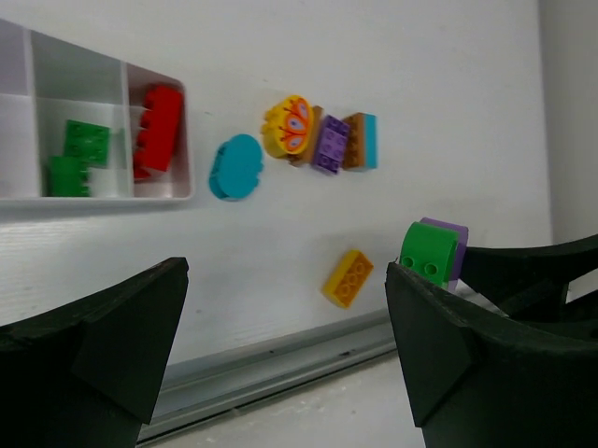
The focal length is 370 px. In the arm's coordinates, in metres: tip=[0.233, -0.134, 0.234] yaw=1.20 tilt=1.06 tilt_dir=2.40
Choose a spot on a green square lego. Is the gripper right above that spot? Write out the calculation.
Green square lego: at (86, 140)
Going straight down, the gripper lands at: (162, 258)
Gap right in the image ≈ -0.068 m
Gap up in the image ≈ 0.094 m
Image right, in the arm's axes = (cos(yaw), sin(yaw)) = (cos(1.20), sin(1.20)) = (0.362, 0.932)
Image up, in the arm's axes = (-sin(yaw), cos(yaw)) = (-0.932, 0.362)
Move = gap right × image right + gap up × image up = -0.068 × (0.362, 0.932) + 0.094 × (-0.932, 0.362) = (-0.112, -0.029) m
Goal = tip + move = (0.233, -0.134) + (-0.112, -0.029) = (0.121, -0.163) m
Length of the move = √((-0.112)² + (-0.029)²) = 0.116 m
Lined up (within 0.02 m)? 0.116 ≥ 0.02, so no
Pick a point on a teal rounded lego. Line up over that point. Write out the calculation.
Teal rounded lego: at (237, 167)
Going straight down, the gripper lands at: (162, 258)
Gap right in the image ≈ 0.058 m
Gap up in the image ≈ 0.086 m
Image right, in the arm's axes = (cos(yaw), sin(yaw)) = (cos(1.20), sin(1.20)) = (0.362, 0.932)
Image up, in the arm's axes = (-sin(yaw), cos(yaw)) = (-0.932, 0.362)
Move = gap right × image right + gap up × image up = 0.058 × (0.362, 0.932) + 0.086 × (-0.932, 0.362) = (-0.059, 0.085) m
Goal = tip + move = (0.233, -0.134) + (-0.059, 0.085) = (0.174, -0.049) m
Length of the move = √((-0.059)² + 0.085²) = 0.103 m
Lined up already (within 0.02 m)? 0.103 ≥ 0.02, so no
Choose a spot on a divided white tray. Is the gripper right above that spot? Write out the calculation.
Divided white tray: at (57, 81)
Going straight down, the gripper lands at: (162, 258)
Gap right in the image ≈ -0.088 m
Gap up in the image ≈ 0.129 m
Image right, in the arm's axes = (cos(yaw), sin(yaw)) = (cos(1.20), sin(1.20)) = (0.362, 0.932)
Image up, in the arm's axes = (-sin(yaw), cos(yaw)) = (-0.932, 0.362)
Move = gap right × image right + gap up × image up = -0.088 × (0.362, 0.932) + 0.129 × (-0.932, 0.362) = (-0.152, -0.035) m
Goal = tip + move = (0.233, -0.134) + (-0.152, -0.035) = (0.081, -0.169) m
Length of the move = √((-0.152)² + (-0.035)²) = 0.156 m
Lined up (within 0.02 m)? 0.156 ≥ 0.02, so no
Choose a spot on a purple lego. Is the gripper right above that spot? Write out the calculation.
Purple lego: at (331, 145)
Going straight down, the gripper lands at: (162, 258)
Gap right in the image ≈ 0.173 m
Gap up in the image ≈ 0.128 m
Image right, in the arm's axes = (cos(yaw), sin(yaw)) = (cos(1.20), sin(1.20)) = (0.362, 0.932)
Image up, in the arm's axes = (-sin(yaw), cos(yaw)) = (-0.932, 0.362)
Move = gap right × image right + gap up × image up = 0.173 × (0.362, 0.932) + 0.128 × (-0.932, 0.362) = (-0.057, 0.208) m
Goal = tip + move = (0.233, -0.134) + (-0.057, 0.208) = (0.176, 0.074) m
Length of the move = √((-0.057)² + 0.208²) = 0.216 m
Lined up (within 0.02 m)? 0.216 ≥ 0.02, so no
